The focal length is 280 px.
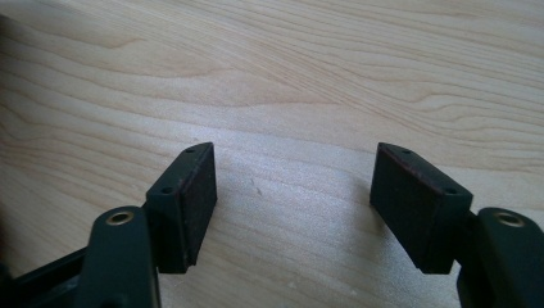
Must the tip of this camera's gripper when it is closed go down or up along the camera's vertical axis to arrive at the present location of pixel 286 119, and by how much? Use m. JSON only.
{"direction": "up", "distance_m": 0.022}

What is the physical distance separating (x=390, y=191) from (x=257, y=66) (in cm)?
9.2

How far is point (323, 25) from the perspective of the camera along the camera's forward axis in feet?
0.517

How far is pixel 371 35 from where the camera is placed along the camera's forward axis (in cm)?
15.3

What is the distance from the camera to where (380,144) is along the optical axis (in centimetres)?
9.1

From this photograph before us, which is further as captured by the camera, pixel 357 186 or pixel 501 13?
pixel 501 13

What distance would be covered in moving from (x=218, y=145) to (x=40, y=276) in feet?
0.241

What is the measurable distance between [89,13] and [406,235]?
197 mm

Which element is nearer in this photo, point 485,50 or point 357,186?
point 357,186

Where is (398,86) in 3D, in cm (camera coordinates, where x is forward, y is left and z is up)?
(13.7, -6.2, 3.3)

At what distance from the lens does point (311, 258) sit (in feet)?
0.327

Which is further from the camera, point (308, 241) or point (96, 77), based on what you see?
point (96, 77)

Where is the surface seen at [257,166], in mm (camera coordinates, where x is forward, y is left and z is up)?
(117, 6, -5)

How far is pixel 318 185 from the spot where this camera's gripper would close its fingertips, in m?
0.012

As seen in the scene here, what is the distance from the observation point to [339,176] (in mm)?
115

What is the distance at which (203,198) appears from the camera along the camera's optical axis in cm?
8.2

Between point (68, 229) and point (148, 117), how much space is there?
55mm

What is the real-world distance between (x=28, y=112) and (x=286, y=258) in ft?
0.442

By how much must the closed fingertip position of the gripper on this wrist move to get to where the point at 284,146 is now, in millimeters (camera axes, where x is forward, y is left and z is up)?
(9, 3, 9)

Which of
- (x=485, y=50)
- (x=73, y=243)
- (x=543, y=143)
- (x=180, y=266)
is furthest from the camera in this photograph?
(x=485, y=50)

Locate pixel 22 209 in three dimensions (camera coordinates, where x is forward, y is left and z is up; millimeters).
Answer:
(107, 97, -22)

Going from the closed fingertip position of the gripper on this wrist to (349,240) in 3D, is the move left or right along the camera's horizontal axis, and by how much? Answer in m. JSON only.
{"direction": "right", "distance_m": 0.020}

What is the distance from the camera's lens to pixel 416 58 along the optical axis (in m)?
0.145

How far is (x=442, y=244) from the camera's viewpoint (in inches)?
2.68

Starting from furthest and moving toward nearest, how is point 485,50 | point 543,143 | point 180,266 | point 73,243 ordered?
point 485,50 > point 543,143 > point 73,243 > point 180,266

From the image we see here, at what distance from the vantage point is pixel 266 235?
104 millimetres

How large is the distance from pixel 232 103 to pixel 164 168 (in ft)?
0.141
